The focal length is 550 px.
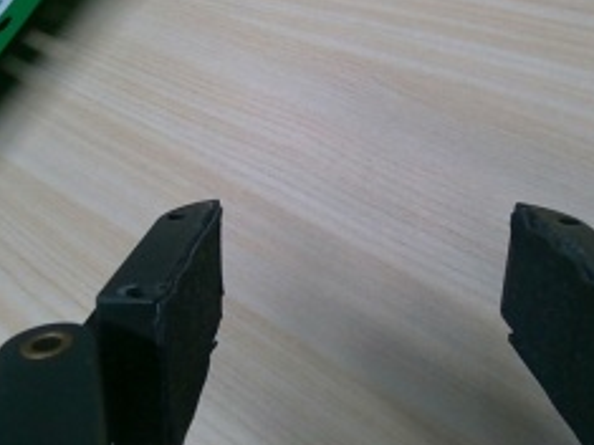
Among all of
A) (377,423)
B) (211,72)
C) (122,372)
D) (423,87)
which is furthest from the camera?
(211,72)

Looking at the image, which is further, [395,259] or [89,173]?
[89,173]

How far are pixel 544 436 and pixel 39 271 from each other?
0.459 feet

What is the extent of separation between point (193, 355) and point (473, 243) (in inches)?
3.13

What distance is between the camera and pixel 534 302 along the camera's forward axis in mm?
87

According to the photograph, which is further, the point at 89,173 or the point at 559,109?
the point at 89,173

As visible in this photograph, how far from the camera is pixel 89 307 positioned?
153 millimetres

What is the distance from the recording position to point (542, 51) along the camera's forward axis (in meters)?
0.15

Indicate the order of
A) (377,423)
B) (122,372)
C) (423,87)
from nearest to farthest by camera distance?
(122,372) → (377,423) → (423,87)

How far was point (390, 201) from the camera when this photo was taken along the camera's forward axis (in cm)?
14.4

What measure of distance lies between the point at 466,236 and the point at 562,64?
0.06 metres

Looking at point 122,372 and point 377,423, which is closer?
point 122,372

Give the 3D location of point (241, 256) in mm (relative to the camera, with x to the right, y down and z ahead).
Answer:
(-15, 9, 149)

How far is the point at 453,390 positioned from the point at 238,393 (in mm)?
50

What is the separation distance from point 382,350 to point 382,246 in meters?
0.03

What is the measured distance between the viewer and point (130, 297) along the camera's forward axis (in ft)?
0.23

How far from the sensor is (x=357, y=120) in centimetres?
15.7

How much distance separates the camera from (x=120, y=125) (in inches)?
7.05

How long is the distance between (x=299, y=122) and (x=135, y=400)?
0.11m

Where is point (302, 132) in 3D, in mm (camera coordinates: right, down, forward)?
(2, -26, 160)

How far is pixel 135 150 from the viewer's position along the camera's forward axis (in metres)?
0.17

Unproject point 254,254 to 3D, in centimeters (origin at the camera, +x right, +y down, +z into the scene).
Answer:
(-1.1, 0.8, 14.8)

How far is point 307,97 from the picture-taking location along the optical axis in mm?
165
